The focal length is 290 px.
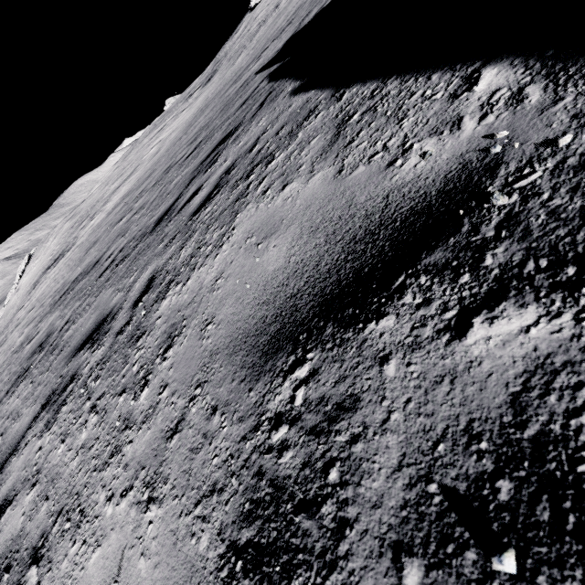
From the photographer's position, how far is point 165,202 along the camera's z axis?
6.25 m

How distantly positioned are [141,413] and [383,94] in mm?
2441

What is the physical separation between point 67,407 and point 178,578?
2665 millimetres

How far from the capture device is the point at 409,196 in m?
1.14

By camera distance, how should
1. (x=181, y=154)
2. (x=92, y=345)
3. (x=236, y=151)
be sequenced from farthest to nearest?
1. (x=181, y=154)
2. (x=236, y=151)
3. (x=92, y=345)

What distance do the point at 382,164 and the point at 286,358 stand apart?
39.6 inches

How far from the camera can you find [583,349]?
0.58 meters

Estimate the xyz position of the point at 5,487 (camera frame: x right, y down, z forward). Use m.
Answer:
(-2.84, 1.93, 2.89)

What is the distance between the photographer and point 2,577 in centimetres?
187

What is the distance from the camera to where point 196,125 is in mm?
12492

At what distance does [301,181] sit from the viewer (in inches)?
75.0

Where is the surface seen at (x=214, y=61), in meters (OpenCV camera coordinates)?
(-8.02, -23.67, 30.00)

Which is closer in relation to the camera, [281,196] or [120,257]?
[281,196]

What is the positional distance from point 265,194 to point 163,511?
1973 millimetres

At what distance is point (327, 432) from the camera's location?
87cm

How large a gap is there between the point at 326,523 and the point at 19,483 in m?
3.37

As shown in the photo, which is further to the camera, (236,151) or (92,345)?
(236,151)

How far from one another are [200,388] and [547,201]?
1.50m

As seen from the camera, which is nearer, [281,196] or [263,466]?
[263,466]

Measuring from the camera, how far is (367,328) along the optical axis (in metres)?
0.96

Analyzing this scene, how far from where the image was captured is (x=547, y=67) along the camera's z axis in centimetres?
101

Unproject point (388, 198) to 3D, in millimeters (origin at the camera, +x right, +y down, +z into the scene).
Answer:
(401, -393, 1228)

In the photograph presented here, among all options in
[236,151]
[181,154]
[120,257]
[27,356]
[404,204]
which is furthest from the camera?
[181,154]
